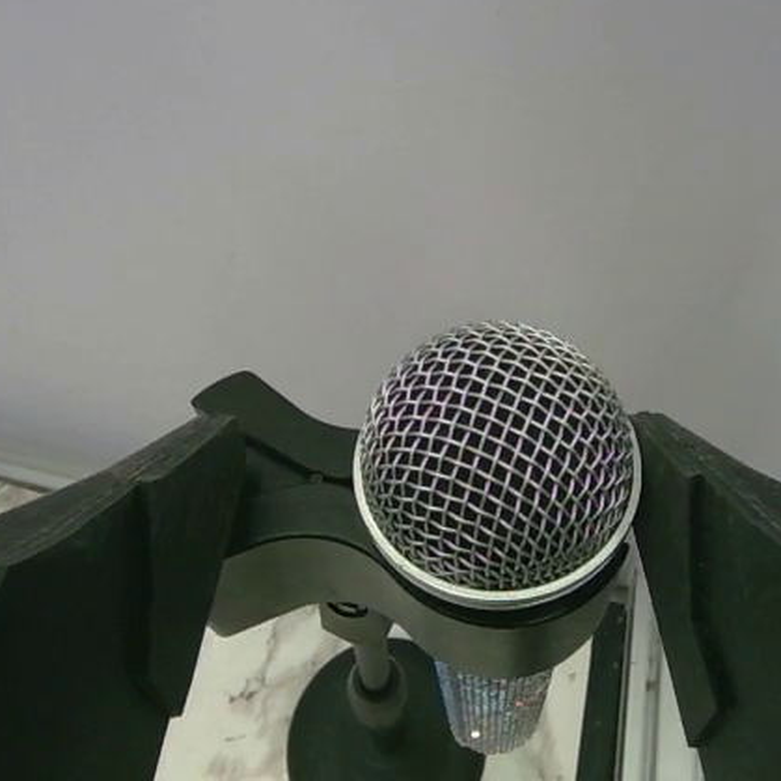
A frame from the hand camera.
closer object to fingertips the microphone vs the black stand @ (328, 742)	The microphone
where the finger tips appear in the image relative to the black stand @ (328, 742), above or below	Above
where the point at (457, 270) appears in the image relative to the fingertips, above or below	Above
